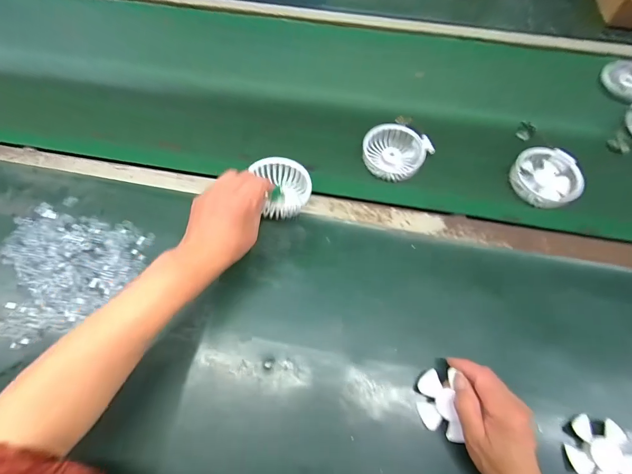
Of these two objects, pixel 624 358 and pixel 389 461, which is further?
pixel 624 358

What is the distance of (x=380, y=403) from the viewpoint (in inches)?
15.03

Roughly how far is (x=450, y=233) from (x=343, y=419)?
281mm

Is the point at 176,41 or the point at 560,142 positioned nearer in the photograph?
the point at 560,142

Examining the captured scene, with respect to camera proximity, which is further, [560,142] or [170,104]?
[170,104]

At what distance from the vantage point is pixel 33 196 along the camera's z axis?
0.478 metres

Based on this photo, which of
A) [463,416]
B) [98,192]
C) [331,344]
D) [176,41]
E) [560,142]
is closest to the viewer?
[463,416]

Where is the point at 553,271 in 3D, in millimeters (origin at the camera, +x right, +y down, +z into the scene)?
(314, 45, 443)

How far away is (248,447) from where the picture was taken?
36.2cm

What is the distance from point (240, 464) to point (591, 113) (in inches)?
29.53

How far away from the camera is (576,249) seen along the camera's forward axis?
0.444 metres

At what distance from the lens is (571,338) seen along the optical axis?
44.0cm

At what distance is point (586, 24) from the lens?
667 mm

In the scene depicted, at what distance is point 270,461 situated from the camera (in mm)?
358

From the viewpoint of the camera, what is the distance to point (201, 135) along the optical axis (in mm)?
858

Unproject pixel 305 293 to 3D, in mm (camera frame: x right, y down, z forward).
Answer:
(-13, 74, 435)

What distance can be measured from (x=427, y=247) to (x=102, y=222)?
451 mm

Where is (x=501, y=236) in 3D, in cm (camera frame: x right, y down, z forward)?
(26.1, 0.0, 47.2)

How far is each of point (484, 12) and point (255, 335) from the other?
33.07 inches

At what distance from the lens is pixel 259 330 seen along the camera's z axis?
0.415 metres

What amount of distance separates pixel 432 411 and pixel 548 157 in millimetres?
412

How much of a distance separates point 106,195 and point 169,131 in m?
0.406

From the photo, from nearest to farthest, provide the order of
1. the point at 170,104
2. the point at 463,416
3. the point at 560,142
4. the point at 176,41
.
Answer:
the point at 463,416, the point at 560,142, the point at 176,41, the point at 170,104
